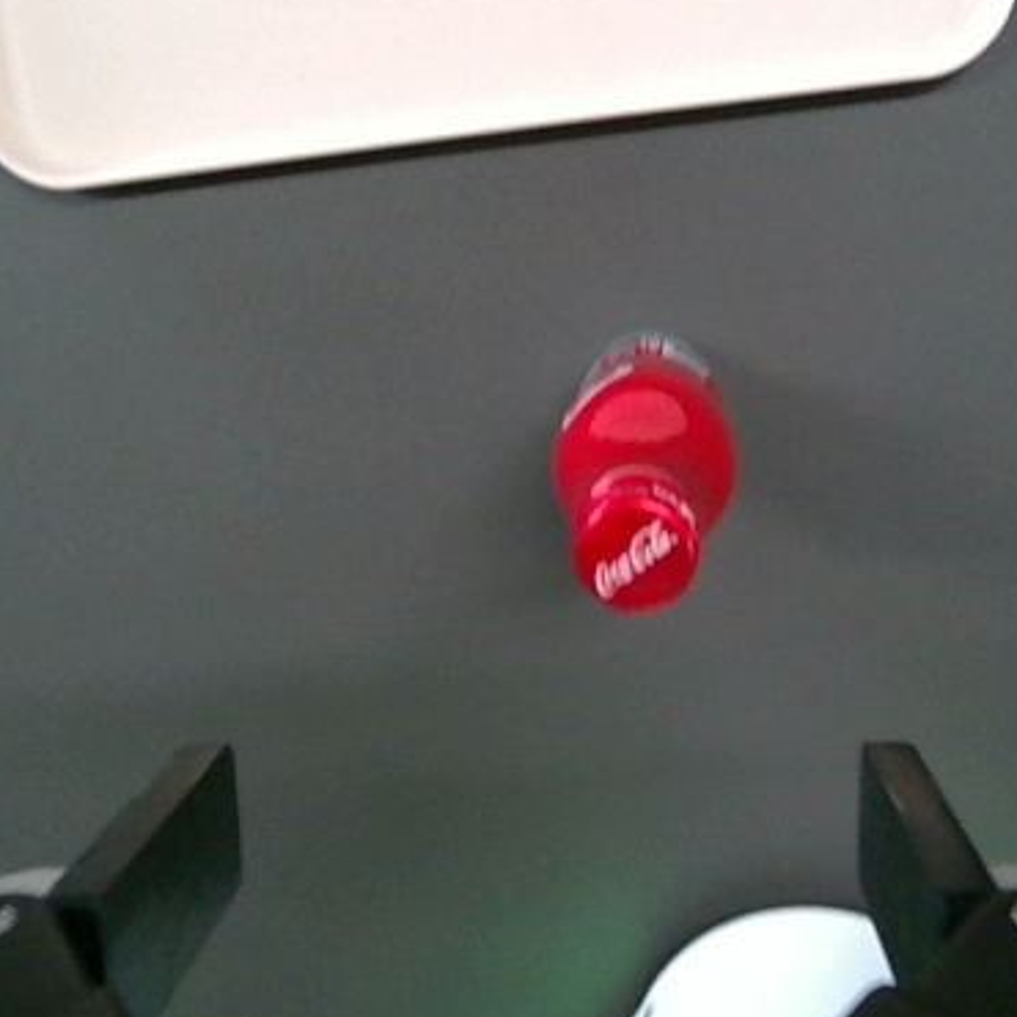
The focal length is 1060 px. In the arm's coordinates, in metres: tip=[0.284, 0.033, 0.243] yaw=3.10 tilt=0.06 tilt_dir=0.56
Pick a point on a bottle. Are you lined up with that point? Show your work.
Bottle: at (661, 487)
Going straight down, the gripper lands at: (575, 597)
Offset right in the image ≈ 0.018 m
Offset up in the image ≈ 0.023 m
Image right, in the arm's axes = (cos(yaw), sin(yaw)) = (cos(3.10), sin(3.10)) = (-0.999, 0.042)
Image up, in the arm's axes = (-sin(yaw), cos(yaw)) = (-0.042, -0.999)
Move = offset right × image right + offset up × image up = 0.018 × (-0.999, 0.042) + 0.023 × (-0.042, -0.999) = (-0.019, -0.022) m
New position = tip + move = (0.284, 0.033) + (-0.019, -0.022) = (0.265, 0.011) m
Length of the move = √((-0.019)² + (-0.022)²) = 0.029 m
Lined up (within 0.02 m)? 0.029 ≥ 0.02, so no
